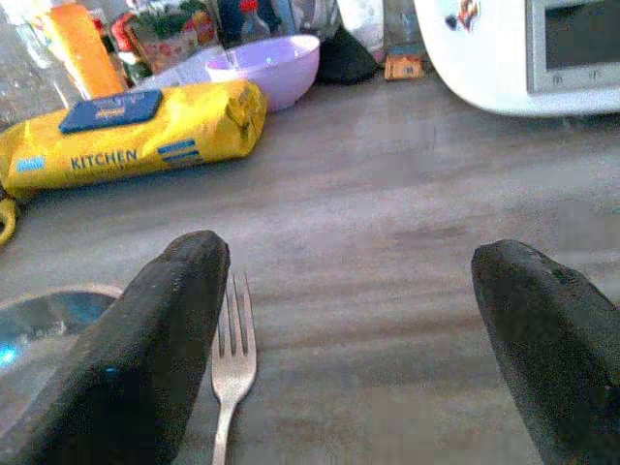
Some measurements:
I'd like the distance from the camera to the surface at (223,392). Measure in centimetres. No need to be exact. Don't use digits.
Eighteen centimetres.
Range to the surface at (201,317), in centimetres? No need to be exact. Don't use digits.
Eight centimetres.
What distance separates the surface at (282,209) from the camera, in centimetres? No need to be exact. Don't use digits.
Thirty centimetres.
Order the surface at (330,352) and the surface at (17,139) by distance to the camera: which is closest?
The surface at (330,352).
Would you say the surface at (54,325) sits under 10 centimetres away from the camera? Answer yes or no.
No.
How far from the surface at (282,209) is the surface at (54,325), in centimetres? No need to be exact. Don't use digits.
Sixteen centimetres.
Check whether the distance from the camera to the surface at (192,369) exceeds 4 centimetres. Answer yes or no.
Yes.
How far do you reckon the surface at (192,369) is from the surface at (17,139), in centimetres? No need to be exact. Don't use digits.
Thirty-nine centimetres.
